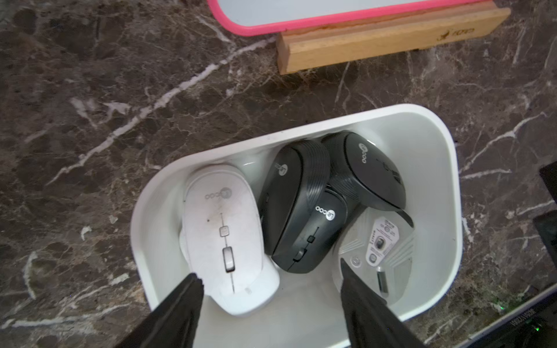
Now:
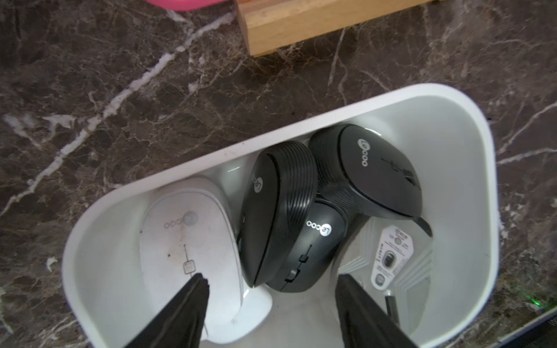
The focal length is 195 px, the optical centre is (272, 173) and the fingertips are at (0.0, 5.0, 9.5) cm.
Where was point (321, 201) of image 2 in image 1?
[328, 190]
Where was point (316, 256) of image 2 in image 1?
[321, 238]
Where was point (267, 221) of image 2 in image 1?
[290, 200]
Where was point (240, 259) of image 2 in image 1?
[263, 232]
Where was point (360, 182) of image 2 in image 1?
[361, 175]
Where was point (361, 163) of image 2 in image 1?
[361, 160]
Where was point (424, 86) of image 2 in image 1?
[407, 105]
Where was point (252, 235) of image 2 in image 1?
[274, 212]
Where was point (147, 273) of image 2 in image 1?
[188, 234]
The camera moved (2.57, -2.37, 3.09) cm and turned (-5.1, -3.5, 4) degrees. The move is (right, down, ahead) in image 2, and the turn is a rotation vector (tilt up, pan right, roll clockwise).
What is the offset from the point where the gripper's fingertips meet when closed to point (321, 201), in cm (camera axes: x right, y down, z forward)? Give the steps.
Match in image 1: (328, 190)
Lens distortion: small
With the camera's turn undone = (328, 190) rotated by (5.1, 3.5, -4) degrees = (341, 168)
Parallax in y = 168 − 201 = -33 px
Pixels from centre = 168 − 173 = -5 px
Depth = (focal length × move down − pixels from centre × move ahead) / parallax = (195 × (-2.37) − (-5) × 3.09) / (-33) = (-462.15 − (-15.45)) / (-33) = -446.7 / (-33) = 13.5 cm
Right of the camera = (x − centre x) × depth / focal length = (321 − 272) × 13.5 / 195 = 3.4 cm
Down from the camera = (y − centre y) × depth / focal length = (201 − 173) × 13.5 / 195 = 1.9 cm
From the fingertips = (right, down, depth) − fingertips = (3.4, 1.9, 13.5) − (0.0, 5.0, 9.5) = (3.4, -3.1, 4.0) cm
Between the fingers? no
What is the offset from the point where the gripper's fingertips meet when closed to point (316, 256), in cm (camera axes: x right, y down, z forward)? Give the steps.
Match in image 1: (321, 238)
Lens distortion: small
With the camera's turn undone = (321, 238) rotated by (5.1, 3.5, -4) degrees = (336, 216)
Parallax in y = 216 − 256 = -40 px
Pixels from centre = 216 − 173 = 43 px
Depth = (focal length × move down − pixels from centre × move ahead) / parallax = (195 × (-2.37) − 43 × 3.09) / (-40) = (-462.15 − 132.87) / (-40) = -595.02 / (-40) = 14.9 cm
Right of the camera ≈ 3.4 cm
Down from the camera ≈ 6.0 cm
From the fingertips = (right, down, depth) − fingertips = (3.4, 6.0, 14.9) − (0.0, 5.0, 9.5) = (3.4, 1.0, 5.4) cm
Between the fingers? no
